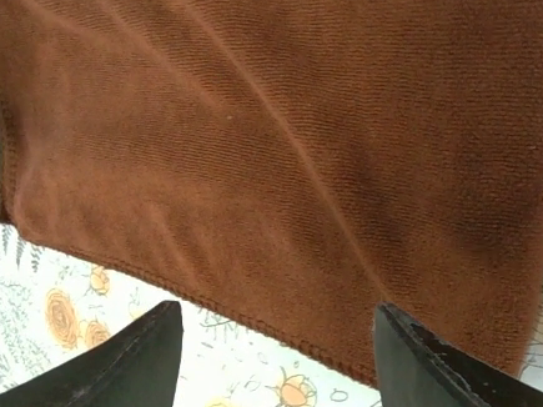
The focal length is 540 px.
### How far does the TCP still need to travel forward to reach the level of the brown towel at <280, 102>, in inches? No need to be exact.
3

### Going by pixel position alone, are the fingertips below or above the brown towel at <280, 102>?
below

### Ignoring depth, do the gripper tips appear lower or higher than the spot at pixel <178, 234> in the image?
lower

